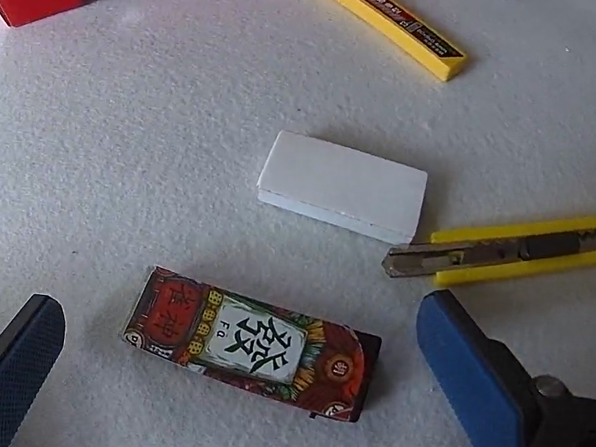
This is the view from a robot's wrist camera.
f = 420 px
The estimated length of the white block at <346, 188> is 4.9 centimetres.
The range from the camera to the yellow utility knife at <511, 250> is 11.0 centimetres.
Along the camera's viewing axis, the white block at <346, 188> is 12.3 centimetres out.
